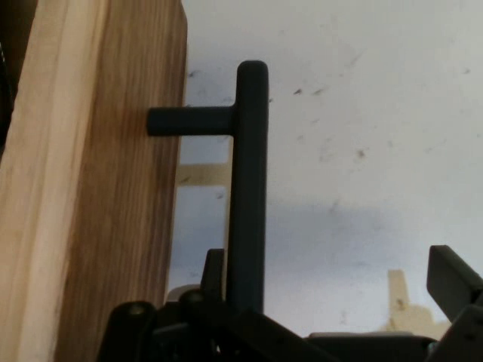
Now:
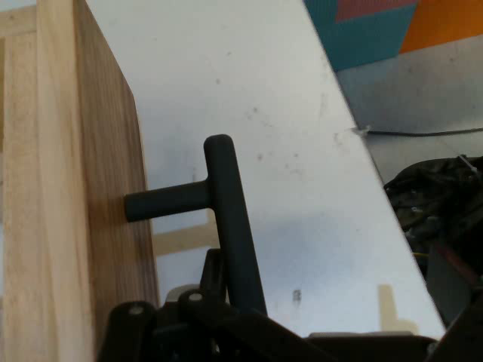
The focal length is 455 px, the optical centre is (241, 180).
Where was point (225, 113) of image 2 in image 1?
out of view
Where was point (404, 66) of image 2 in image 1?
out of view
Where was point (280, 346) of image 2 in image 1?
on the gripper
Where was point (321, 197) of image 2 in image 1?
out of view
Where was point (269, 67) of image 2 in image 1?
out of view
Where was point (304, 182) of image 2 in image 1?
out of view
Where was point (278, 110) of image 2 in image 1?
out of view
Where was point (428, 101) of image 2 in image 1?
out of view
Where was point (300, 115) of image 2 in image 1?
out of view
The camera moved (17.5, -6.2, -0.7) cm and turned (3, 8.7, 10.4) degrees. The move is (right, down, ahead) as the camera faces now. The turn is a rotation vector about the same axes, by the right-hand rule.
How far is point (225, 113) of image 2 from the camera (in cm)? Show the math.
In image 1: out of view, so can't triangulate
Depth by eye ~ 30.4 cm
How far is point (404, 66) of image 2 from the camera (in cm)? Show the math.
In image 1: out of view, so can't triangulate
Depth by eye ~ 96.1 cm
